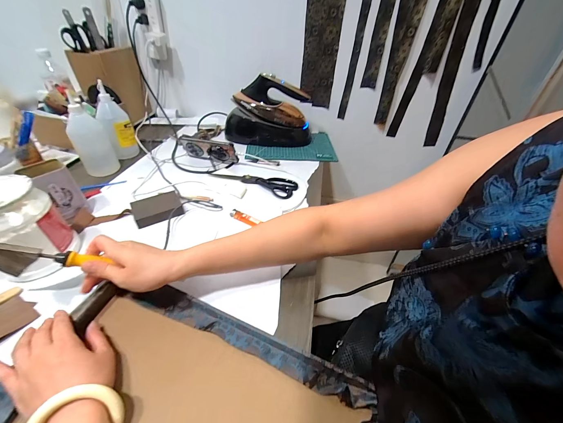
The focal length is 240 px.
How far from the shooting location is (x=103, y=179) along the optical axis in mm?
643

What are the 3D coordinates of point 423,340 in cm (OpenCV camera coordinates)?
(11.8, 10.6, 19.8)

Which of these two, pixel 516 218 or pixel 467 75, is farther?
pixel 467 75

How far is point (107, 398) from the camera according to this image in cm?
25.0

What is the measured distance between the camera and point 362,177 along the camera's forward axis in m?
1.044

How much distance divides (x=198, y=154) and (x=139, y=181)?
7.16 inches

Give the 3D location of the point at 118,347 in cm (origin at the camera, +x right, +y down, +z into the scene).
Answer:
(-22.4, 18.6, 32.8)

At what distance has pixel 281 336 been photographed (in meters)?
0.353

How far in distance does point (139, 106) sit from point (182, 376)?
2.944 feet

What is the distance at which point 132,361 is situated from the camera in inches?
12.44

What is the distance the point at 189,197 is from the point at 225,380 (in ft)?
1.311

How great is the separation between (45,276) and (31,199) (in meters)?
0.135

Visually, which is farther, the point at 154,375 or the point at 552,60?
the point at 552,60

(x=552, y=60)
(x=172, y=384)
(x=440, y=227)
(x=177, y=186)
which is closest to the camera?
(x=440, y=227)

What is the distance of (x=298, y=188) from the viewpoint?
647 millimetres

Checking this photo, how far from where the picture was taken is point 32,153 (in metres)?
0.585

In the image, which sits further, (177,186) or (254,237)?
(177,186)

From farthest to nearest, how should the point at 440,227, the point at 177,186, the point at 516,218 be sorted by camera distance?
1. the point at 177,186
2. the point at 440,227
3. the point at 516,218

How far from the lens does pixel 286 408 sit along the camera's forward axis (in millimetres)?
289

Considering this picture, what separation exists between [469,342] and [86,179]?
0.829 metres

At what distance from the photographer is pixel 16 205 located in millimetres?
348

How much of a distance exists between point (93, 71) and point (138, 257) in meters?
0.791

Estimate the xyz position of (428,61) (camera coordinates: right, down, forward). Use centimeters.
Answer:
(47.4, -48.3, 77.1)
